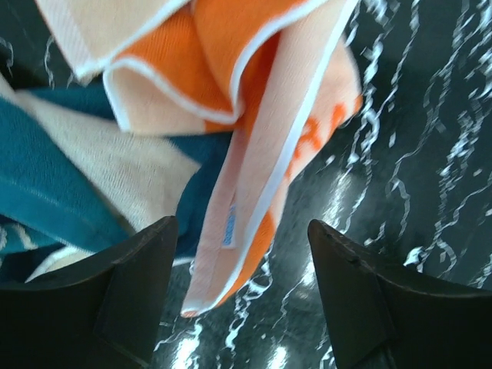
How far would my fingertips travel in a straight line to get to the cloth at pixel (258, 69)?
I estimate 86 millimetres.
